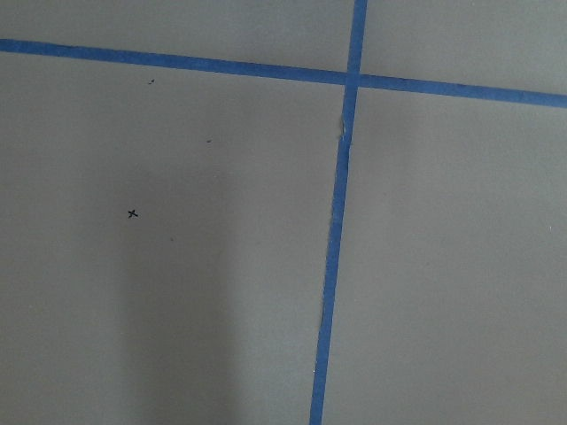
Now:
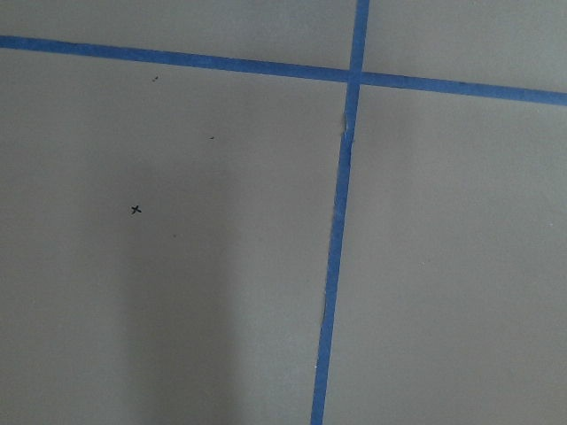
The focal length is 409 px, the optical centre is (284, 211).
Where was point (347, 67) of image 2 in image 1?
[345, 70]
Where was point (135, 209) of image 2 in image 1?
[132, 213]
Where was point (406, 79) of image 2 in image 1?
[404, 81]
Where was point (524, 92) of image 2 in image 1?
[524, 94]
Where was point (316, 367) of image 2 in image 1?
[314, 371]
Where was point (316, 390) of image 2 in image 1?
[314, 394]
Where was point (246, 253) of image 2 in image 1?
[244, 257]
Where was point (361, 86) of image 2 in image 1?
[359, 88]
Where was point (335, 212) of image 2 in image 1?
[333, 216]
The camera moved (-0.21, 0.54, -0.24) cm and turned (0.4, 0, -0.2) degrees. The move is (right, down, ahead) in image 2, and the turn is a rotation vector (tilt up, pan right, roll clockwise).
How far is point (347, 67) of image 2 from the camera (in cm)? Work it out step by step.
Same point in image 1: (345, 70)
Lens distortion: small
Corrected for the turn = (345, 70) rotated by (-0.4, 0, 0.2) degrees = (345, 73)
Parallax in y = 73 - 67 = 6 px, too small to triangulate
Estimated depth ≈ 33.2 cm
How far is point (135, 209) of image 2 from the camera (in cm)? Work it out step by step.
Same point in image 1: (132, 213)
Lens distortion: small
Corrected for the turn = (132, 213) rotated by (-0.4, 0, 0.2) degrees = (132, 215)
Parallax in y = 215 - 209 = 6 px, too small to triangulate
Estimated depth ≈ 33.6 cm
